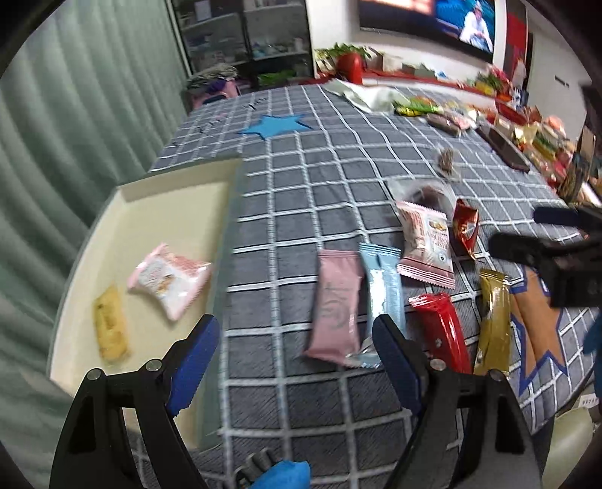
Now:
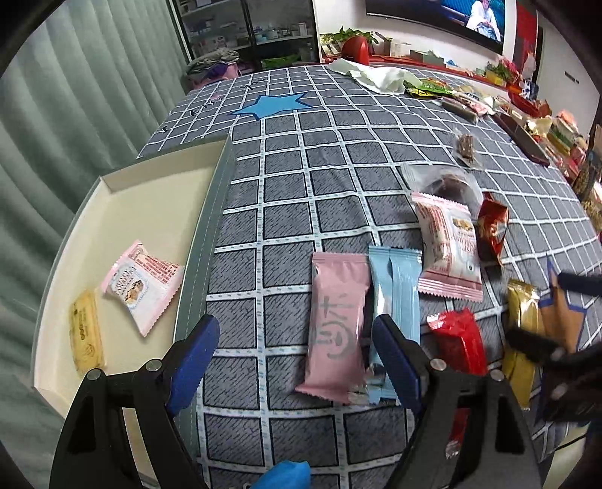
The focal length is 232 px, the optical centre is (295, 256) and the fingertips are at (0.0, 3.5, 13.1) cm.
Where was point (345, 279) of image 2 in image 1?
[343, 269]
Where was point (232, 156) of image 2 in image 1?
[243, 172]
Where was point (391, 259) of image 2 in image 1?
[379, 255]
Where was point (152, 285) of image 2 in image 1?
[180, 279]
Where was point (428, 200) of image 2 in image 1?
[409, 207]
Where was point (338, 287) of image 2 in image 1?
[337, 275]
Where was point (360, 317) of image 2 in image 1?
[356, 298]
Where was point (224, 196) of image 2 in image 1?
[238, 206]
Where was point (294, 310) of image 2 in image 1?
[303, 295]
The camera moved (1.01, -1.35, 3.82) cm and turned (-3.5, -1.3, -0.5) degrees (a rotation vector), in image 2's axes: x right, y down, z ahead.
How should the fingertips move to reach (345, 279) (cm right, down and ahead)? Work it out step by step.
Same point in image 1: (343, 269)
Lens distortion: small
Corrected for the turn = (343, 269) rotated by (3.5, 1.3, 0.5) degrees = (348, 255)
Shift in y = 255 - 279 = -24 px
Pixels from centre = 255 - 256 = -1 px
Depth = (focal length * move down - pixels from centre * move ahead) / shift = (232 * (-1.35) - (-1) * 3.82) / (-24) = (-313.2 - (-3.82)) / (-24) = -309.38 / (-24) = 12.9 cm
Right of the camera = (x - centre x) * depth / focal length = (345 - 295) * 12.9 / 232 = 2.8 cm
Down from the camera = (y - centre y) * depth / focal length = (279 - 256) * 12.9 / 232 = 1.3 cm
From the fingertips = (right, down, depth) - fingertips = (2.8, 1.3, 12.9) - (0.0, 3.5, 13.1) = (2.8, -2.2, -0.2) cm
Between the fingers? no
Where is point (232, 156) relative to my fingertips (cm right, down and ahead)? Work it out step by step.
Same point in image 1: (243, 172)
Lens distortion: too large to triangulate
Depth ~ 20.8 cm
Right of the camera ~ -6.2 cm
Down from the camera ~ -10.0 cm
From the fingertips = (right, down, depth) - fingertips = (-6.2, -10.0, 20.8) - (0.0, 3.5, 13.1) = (-6.2, -13.5, 7.7) cm
Between the fingers? no
